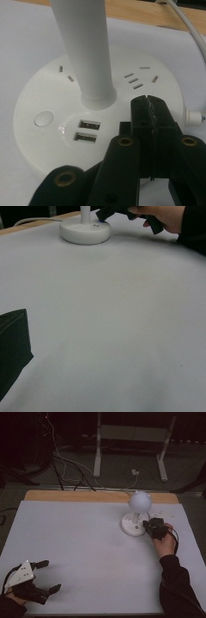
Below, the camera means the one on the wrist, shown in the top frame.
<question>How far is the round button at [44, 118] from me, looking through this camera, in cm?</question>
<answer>12.1</answer>
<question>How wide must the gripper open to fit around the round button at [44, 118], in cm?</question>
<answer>1.2</answer>
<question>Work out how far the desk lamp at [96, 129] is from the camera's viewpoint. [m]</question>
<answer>0.116</answer>
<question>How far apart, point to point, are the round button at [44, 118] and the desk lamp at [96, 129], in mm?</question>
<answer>36</answer>
